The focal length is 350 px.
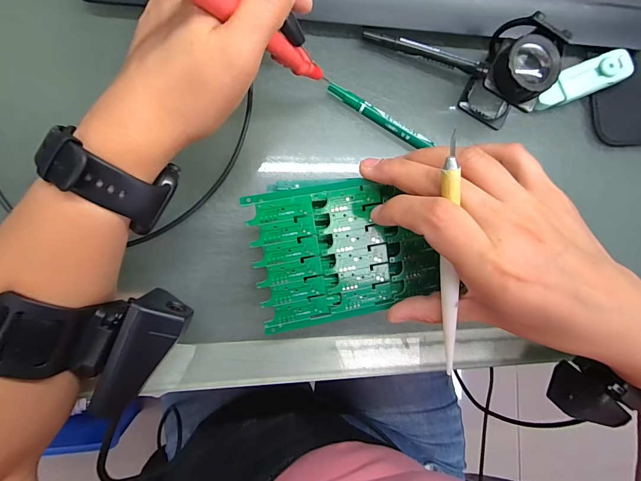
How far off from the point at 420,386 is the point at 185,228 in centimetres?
34.7

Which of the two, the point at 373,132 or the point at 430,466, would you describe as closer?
the point at 373,132

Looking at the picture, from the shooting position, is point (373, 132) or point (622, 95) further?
point (622, 95)

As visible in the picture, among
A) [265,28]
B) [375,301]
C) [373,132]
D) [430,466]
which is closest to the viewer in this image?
[265,28]

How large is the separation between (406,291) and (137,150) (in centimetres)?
17.7

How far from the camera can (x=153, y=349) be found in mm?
192

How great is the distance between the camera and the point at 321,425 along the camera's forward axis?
37.5 cm

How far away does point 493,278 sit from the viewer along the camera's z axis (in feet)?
0.537

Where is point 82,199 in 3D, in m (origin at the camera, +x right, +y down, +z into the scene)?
(-0.109, -0.019, 0.159)

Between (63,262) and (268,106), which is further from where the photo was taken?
(268,106)

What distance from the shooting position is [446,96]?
0.897ft

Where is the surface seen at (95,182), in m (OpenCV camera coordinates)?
(-0.103, -0.027, 0.159)

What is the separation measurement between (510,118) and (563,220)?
0.440 ft

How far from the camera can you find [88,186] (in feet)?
0.520

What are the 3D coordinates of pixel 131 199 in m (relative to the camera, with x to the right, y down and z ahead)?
(-0.093, -0.020, 0.169)

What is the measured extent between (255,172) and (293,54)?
0.265ft

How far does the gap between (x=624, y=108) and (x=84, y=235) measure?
404mm

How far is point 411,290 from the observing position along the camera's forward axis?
0.760 feet

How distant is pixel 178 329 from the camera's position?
19.3 centimetres

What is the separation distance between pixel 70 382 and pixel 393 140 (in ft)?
0.836

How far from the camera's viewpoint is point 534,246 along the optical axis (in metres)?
0.166

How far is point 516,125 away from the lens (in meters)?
0.281

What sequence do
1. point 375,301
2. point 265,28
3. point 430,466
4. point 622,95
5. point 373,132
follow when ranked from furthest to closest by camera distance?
point 430,466, point 622,95, point 373,132, point 375,301, point 265,28
